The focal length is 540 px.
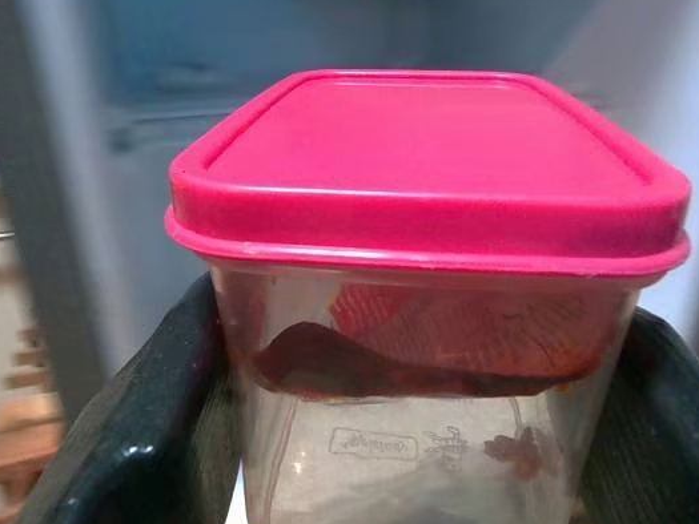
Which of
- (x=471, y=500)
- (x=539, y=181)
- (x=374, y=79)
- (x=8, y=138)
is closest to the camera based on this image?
(x=539, y=181)

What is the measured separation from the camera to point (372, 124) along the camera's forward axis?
88 mm

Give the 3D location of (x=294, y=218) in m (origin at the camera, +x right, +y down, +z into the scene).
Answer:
(-0.006, -0.005, 0.059)

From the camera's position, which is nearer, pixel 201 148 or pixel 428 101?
pixel 201 148

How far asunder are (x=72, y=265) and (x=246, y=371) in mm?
168

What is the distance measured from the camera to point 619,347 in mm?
69

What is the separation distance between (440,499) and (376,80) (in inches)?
3.39

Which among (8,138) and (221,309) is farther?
(8,138)

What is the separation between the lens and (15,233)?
0.193 meters

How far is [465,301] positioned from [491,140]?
2.9 cm

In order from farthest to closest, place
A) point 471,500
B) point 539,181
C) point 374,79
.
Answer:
1. point 374,79
2. point 471,500
3. point 539,181

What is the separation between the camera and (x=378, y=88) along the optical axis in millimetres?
112

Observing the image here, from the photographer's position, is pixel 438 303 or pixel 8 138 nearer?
pixel 438 303

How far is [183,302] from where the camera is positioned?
0.079 m

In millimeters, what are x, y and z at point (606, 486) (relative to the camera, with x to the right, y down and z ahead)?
(36, 31, 74)

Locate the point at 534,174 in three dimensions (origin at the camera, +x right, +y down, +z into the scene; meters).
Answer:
(0.022, -0.010, 0.064)

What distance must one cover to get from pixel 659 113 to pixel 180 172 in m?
0.368

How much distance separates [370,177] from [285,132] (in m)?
0.027

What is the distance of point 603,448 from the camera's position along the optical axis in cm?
7.6

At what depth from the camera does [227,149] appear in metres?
0.074

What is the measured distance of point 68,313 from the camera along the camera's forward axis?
21.6 cm

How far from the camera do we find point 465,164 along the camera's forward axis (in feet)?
0.220
